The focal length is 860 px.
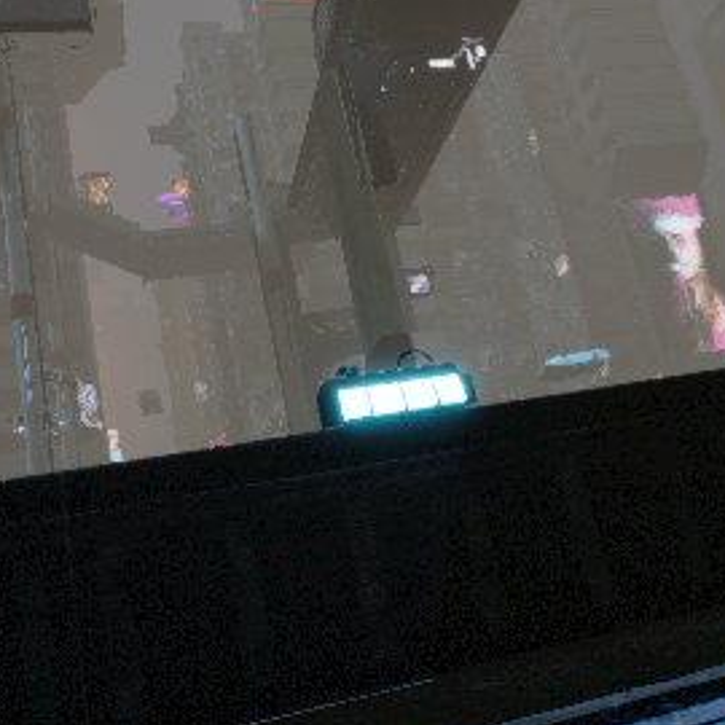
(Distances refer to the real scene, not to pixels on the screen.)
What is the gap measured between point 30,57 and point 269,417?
34516 millimetres

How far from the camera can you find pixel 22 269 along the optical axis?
36.3 m

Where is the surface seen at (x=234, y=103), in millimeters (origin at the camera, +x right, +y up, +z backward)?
(-10102, 20734, -68788)

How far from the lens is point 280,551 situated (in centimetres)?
637

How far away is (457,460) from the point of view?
22.6 ft

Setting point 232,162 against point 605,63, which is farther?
point 605,63

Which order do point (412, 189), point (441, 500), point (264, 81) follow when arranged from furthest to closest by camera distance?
point (264, 81) → point (412, 189) → point (441, 500)

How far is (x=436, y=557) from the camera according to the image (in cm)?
660

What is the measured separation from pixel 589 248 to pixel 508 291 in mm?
10156

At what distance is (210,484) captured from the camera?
6573 millimetres

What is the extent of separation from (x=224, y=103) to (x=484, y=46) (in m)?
44.7

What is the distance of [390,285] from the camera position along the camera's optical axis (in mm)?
22198

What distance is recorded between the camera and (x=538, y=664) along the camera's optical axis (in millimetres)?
5614

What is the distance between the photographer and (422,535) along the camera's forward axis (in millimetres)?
6631

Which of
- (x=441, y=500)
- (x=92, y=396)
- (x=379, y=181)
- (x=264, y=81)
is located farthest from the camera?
(x=264, y=81)

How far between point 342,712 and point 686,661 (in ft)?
7.12

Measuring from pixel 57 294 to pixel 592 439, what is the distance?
50.3 m

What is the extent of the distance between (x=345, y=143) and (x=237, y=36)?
54.8 meters

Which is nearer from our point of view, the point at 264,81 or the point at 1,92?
the point at 1,92

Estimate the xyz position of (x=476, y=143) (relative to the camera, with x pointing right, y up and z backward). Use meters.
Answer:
(10.19, 19.45, -76.01)

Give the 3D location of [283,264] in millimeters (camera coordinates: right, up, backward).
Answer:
(-3670, 4629, -40359)

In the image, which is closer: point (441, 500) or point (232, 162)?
point (441, 500)

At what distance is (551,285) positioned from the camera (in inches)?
2808
